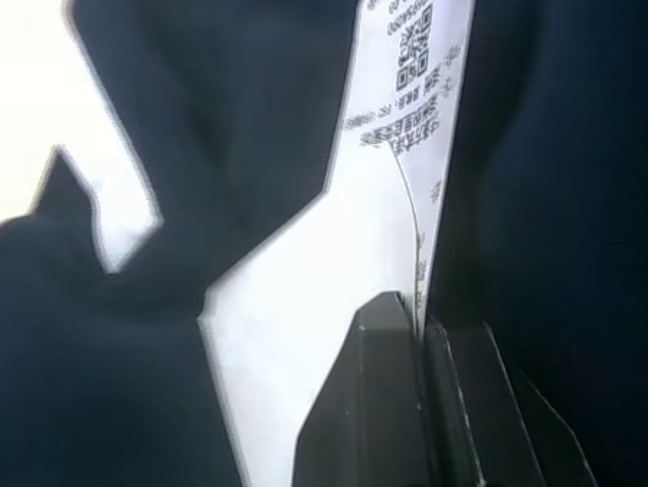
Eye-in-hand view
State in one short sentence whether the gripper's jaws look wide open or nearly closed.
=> The gripper's jaws look nearly closed.
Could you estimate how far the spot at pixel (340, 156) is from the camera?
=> I'd estimate 12.2 centimeters.
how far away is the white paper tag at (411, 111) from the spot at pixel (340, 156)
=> 2.5 centimeters
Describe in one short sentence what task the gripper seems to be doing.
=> The gripper seems to be grasping or handling a printed white label against dark fabric.
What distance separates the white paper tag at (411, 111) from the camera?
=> The white paper tag at (411, 111) sits about 10.1 centimeters away.
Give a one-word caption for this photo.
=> Label
